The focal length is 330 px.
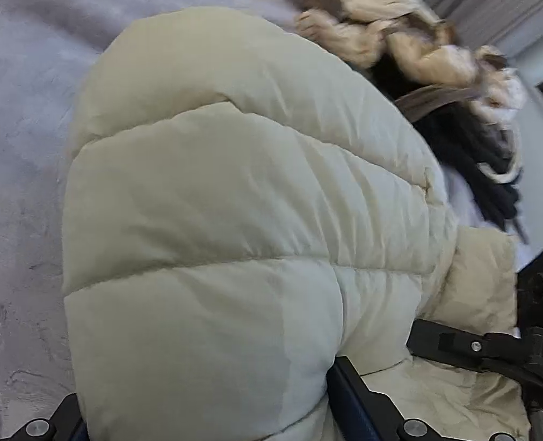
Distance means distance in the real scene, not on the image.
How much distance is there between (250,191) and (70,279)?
0.054 metres

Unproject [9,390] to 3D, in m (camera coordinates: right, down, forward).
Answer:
(-0.127, 0.079, 0.108)

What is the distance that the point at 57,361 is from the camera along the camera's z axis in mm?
130

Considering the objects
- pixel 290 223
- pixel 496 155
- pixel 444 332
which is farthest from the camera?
pixel 496 155

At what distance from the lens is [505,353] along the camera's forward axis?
0.475 ft

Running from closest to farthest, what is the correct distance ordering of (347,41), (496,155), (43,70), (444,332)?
1. (444,332)
2. (43,70)
3. (347,41)
4. (496,155)

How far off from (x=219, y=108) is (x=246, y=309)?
0.055 meters

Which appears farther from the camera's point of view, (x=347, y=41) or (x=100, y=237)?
(x=347, y=41)

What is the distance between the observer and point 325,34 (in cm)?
44.5

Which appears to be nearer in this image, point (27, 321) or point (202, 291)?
point (202, 291)

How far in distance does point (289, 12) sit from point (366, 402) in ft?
2.198

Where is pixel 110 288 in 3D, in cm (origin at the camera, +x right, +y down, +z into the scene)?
(-3.9, 1.6, 7.3)

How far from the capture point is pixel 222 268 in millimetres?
81

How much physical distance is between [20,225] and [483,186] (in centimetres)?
67.6

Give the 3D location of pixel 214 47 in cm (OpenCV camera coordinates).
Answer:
(-1.7, -5.8, 9.8)

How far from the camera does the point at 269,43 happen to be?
0.112 m

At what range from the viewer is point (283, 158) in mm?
95

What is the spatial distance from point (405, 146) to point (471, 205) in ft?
1.488

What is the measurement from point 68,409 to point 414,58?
60.2cm

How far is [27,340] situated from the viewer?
0.413 feet

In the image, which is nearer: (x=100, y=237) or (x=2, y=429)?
(x=100, y=237)

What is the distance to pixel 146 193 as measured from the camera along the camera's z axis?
7.8 cm

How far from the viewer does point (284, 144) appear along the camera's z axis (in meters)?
0.098
